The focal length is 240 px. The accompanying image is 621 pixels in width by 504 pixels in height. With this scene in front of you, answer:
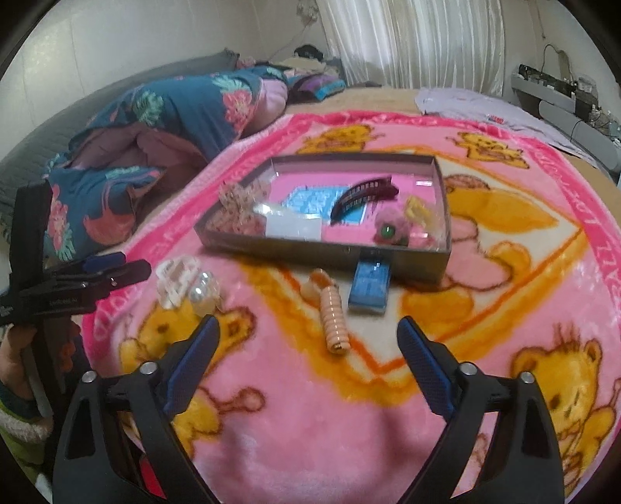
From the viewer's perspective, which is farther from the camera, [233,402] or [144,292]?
[144,292]

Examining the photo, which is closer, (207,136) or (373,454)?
(373,454)

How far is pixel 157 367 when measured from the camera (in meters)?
0.07

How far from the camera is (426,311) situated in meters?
0.18

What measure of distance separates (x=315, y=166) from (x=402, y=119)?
1.310 ft

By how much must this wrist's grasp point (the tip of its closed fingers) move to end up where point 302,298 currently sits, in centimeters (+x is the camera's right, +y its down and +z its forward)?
(-0.7, 0.4, 9.1)

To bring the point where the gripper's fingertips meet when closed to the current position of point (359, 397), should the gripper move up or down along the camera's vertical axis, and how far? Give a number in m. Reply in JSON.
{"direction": "down", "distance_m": 0.063}

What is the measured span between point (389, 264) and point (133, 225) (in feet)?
1.85

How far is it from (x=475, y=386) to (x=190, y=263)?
28.6 cm

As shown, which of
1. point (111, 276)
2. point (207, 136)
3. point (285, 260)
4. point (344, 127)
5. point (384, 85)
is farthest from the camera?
point (384, 85)

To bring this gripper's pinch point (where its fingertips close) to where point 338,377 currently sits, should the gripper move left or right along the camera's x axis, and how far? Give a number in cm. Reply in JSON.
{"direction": "right", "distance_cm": 2.1}

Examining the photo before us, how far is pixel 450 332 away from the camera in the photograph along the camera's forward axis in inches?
6.37

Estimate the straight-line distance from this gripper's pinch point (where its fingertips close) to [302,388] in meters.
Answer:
0.07

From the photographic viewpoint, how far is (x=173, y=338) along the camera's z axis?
0.20 m

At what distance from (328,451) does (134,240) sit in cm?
46.4

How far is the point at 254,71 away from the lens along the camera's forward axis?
881 mm

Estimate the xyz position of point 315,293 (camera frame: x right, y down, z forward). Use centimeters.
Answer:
(0.7, 3.5, 21.5)

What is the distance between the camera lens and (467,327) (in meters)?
0.16

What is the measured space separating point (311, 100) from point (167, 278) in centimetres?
126.7

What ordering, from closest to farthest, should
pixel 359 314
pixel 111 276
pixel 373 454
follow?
pixel 373 454 < pixel 111 276 < pixel 359 314

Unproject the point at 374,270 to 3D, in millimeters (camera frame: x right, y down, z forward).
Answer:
(57, 14, 199)

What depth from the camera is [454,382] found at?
0.06 m

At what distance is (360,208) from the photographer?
0.30 m

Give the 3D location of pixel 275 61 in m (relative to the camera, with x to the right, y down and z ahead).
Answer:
(-0.354, -2.128, 1.949)

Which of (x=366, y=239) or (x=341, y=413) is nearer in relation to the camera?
(x=341, y=413)

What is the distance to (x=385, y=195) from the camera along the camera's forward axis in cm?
30.6
